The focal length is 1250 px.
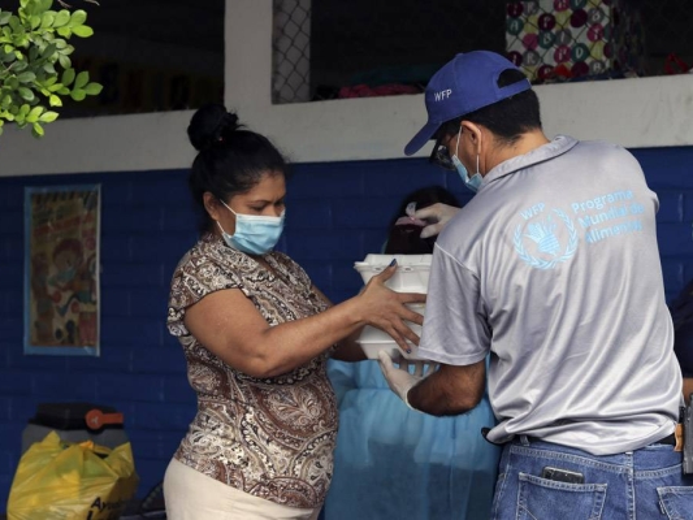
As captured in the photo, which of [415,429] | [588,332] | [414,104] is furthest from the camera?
[414,104]

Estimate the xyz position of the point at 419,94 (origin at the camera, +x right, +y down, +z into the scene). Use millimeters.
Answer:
(318, -724, 5454)

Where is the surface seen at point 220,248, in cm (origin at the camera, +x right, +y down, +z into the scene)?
(-32, -3, 320)

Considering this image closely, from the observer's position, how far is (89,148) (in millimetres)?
6402

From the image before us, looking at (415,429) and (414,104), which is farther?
(414,104)

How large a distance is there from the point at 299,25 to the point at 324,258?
1.14 metres

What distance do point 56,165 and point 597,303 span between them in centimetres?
447

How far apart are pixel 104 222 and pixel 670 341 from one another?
424 centimetres

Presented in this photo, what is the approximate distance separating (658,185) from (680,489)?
241 centimetres

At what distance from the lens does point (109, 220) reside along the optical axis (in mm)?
6412

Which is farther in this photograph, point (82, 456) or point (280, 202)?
point (82, 456)

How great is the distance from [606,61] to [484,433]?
278 centimetres

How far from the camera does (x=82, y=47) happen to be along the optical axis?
1016 cm

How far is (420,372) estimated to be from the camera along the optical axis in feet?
10.4

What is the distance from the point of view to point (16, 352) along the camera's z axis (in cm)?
670

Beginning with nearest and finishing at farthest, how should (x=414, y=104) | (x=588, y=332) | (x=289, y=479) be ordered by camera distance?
(x=588, y=332), (x=289, y=479), (x=414, y=104)

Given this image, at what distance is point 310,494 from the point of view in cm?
313

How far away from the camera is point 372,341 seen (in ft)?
10.5

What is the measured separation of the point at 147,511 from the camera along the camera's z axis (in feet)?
16.0

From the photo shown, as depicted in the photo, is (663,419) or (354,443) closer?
(663,419)

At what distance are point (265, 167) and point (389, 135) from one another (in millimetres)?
2314

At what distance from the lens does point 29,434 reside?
4967 millimetres

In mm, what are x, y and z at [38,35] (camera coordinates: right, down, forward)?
(-568, -413, 2307)
